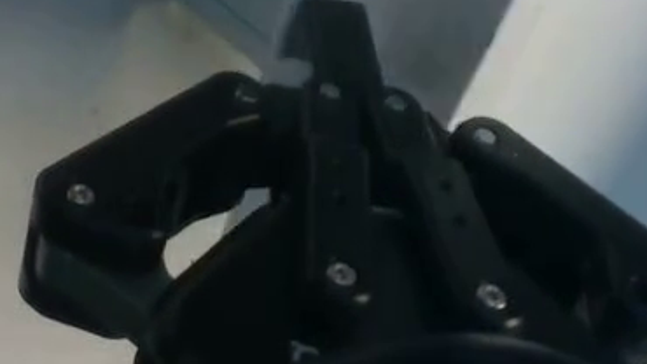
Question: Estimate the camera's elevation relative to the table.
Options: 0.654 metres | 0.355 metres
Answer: 0.355 metres

